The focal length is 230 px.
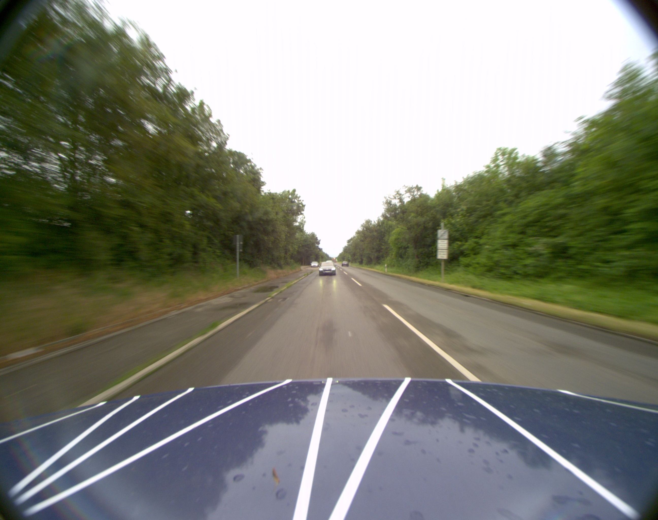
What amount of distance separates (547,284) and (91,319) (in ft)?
52.4

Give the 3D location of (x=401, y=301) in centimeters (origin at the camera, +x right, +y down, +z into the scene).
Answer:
(288, 156, 930)

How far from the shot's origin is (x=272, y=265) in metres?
25.3

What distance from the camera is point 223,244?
16.9 m

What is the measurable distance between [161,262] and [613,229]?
1753 cm

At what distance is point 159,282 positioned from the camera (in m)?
8.62

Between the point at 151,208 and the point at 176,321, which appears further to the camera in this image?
the point at 151,208

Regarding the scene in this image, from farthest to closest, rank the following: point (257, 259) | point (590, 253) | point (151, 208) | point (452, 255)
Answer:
point (257, 259) > point (452, 255) > point (590, 253) > point (151, 208)

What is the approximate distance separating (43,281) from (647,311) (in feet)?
51.5

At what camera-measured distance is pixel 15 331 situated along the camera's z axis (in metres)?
4.00

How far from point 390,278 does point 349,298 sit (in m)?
11.9

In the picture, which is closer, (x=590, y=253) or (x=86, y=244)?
(x=86, y=244)

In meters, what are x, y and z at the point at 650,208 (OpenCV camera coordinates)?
(10.27, -1.74, 7.41)

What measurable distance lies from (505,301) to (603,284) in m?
3.58

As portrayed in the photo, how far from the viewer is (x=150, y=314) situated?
21.1 feet

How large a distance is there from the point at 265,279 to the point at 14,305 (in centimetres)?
1361

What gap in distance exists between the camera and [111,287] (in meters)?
6.84

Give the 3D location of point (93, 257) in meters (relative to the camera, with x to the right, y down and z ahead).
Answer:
(-6.77, -0.14, 6.61)

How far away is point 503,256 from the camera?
13.0 metres

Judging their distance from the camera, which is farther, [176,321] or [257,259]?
[257,259]

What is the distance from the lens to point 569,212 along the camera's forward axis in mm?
10872

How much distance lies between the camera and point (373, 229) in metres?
44.3

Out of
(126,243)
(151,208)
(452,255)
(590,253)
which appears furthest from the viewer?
(452,255)
